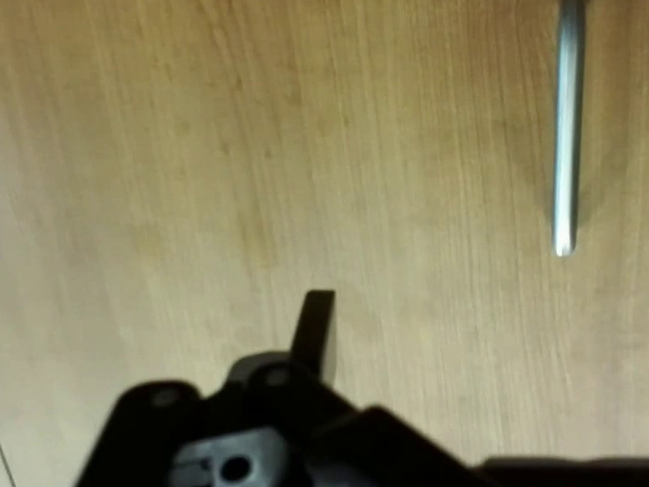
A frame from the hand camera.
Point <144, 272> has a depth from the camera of 36.7 cm.
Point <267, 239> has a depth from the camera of 32.7 cm.
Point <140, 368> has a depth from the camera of 39.8 cm.
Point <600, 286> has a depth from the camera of 26.7 cm.
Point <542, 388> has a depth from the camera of 29.6 cm.
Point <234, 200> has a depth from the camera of 32.6 cm.
